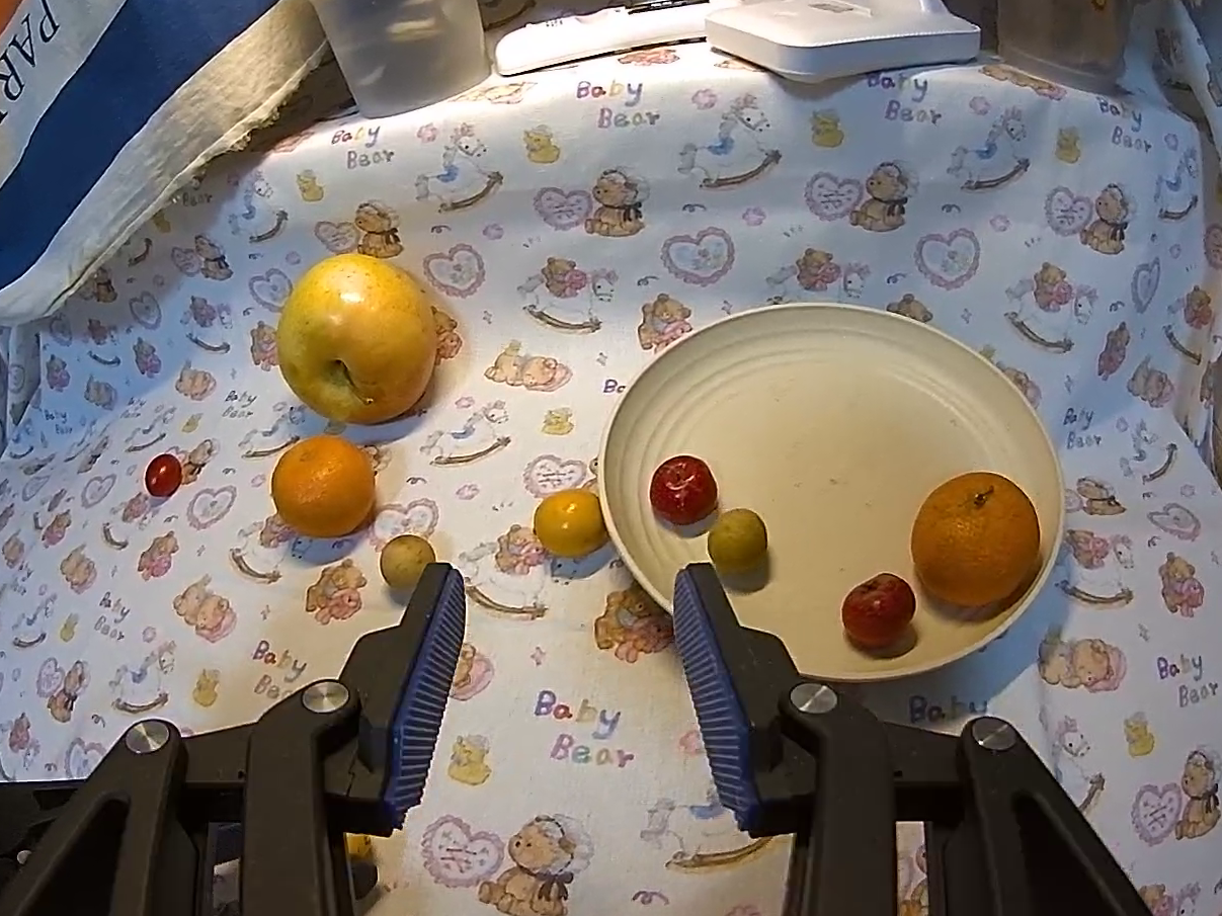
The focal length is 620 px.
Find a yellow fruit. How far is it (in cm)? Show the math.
Position in the image: (568, 523)
Edge pixels: (559, 490), (577, 559)
Size in the image = sqrt((577 - 559)^2 + (559 - 490)^2) = 71 px
Physical size ≈ 2.8 cm
Depth = focal length * physical size / size in the image = 620 * 2.8 / 71 = 24.5 cm
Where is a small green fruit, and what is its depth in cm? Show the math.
Position in the image: (738, 538)
Edge pixels: (738, 508), (738, 572)
Size in the image = 572 - 508 = 64 px
Physical size ≈ 2.3 cm
Depth = focal length * physical size / size in the image = 620 * 2.3 / 64 = 22.3 cm
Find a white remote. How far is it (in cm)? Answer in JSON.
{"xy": [612, 29], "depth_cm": 27.5}
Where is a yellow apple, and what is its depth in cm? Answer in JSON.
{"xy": [355, 336], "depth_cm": 28.4}
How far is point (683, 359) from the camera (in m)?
0.292
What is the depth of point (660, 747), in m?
0.186
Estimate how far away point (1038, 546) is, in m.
0.170
